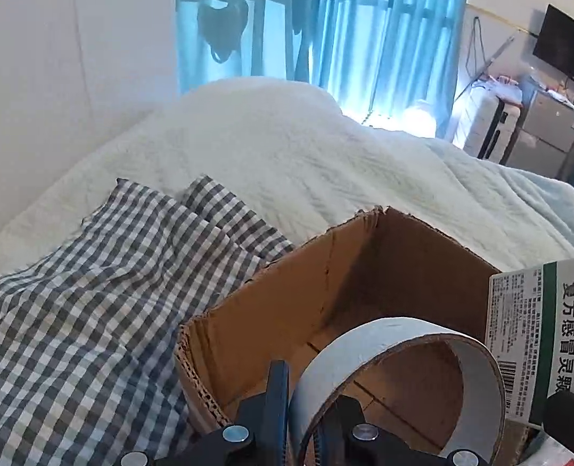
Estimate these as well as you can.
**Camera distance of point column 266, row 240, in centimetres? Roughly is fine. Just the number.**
42

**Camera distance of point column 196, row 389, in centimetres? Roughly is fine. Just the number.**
17

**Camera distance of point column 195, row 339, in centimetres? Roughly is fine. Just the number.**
21

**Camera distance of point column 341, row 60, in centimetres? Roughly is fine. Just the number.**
199

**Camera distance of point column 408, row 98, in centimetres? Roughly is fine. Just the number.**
196

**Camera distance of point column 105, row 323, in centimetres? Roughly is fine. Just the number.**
26

